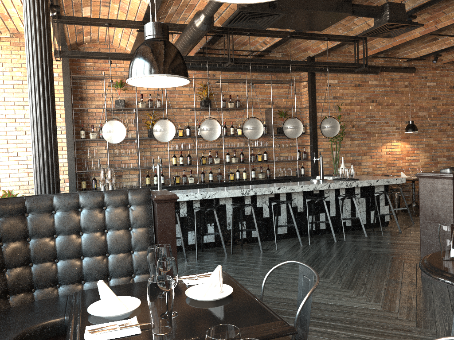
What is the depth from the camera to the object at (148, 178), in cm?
768.1
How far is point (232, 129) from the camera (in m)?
8.22
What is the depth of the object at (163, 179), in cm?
777.3
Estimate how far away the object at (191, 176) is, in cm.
794.4
